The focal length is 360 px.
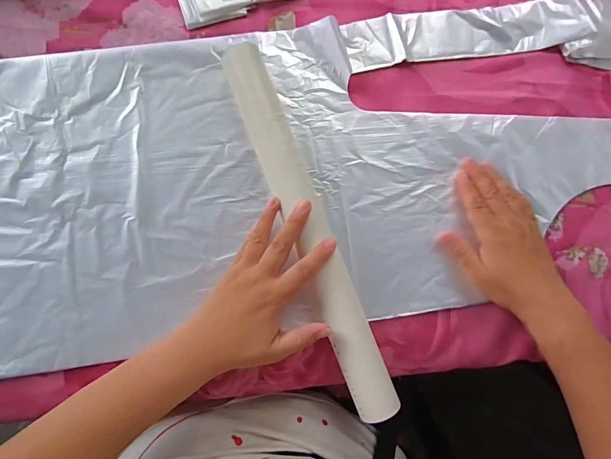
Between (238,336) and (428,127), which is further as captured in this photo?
(428,127)

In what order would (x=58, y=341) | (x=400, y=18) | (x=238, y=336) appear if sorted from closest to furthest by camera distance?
1. (x=238, y=336)
2. (x=58, y=341)
3. (x=400, y=18)

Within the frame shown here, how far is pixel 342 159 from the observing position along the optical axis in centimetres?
36.9

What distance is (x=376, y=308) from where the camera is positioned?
1.173ft

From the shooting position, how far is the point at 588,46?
1.225ft

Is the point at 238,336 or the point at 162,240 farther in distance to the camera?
the point at 162,240

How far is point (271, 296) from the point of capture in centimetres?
30.1

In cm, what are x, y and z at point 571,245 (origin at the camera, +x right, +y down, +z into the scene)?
(27.7, 1.7, 37.6)

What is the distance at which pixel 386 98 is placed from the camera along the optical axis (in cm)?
37.5

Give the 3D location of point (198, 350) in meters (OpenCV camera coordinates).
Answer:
(-0.087, 0.099, 0.295)

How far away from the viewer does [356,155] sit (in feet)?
1.214

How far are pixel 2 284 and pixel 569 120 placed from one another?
1.914ft

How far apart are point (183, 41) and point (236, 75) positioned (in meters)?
0.074

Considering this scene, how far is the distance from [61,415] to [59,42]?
0.346m

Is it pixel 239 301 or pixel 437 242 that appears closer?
pixel 239 301

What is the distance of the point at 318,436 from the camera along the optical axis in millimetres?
362

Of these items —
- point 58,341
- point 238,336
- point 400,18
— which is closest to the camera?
point 238,336

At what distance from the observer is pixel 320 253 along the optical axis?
313 millimetres

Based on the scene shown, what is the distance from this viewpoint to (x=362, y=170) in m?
0.370

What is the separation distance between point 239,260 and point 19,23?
320mm

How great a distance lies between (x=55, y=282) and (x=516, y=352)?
0.457 metres

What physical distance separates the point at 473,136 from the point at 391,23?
14.4cm

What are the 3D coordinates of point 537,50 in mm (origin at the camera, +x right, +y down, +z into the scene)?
(245, -189, 382)
